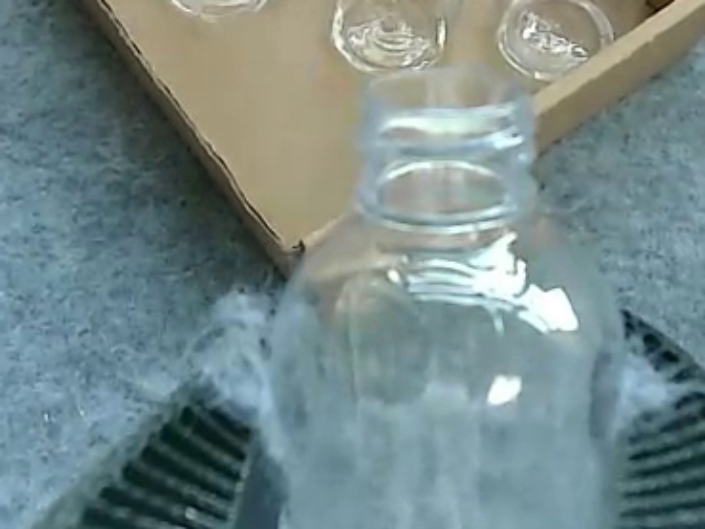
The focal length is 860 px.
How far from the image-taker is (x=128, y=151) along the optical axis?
0.25 metres

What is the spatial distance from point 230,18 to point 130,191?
66 millimetres

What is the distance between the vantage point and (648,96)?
10.41 inches

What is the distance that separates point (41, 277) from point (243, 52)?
9.0cm

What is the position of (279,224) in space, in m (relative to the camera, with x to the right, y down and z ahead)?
(-0.021, -0.011, 0.244)

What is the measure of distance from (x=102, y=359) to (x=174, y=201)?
4.9 centimetres

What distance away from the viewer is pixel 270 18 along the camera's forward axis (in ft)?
0.89

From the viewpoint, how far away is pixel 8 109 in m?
0.26

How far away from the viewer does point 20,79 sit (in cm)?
26.1

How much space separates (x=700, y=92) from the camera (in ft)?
0.87

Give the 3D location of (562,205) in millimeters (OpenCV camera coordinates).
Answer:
(61, -17, 250)

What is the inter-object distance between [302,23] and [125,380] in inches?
4.81

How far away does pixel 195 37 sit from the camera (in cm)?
26.7

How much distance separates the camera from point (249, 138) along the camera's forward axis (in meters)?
0.25

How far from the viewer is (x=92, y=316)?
0.23 metres

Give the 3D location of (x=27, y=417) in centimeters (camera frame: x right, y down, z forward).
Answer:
(-8.2, 3.9, 22.4)

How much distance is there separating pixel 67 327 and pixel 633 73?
0.564 ft

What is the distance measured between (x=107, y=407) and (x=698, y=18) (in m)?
0.19
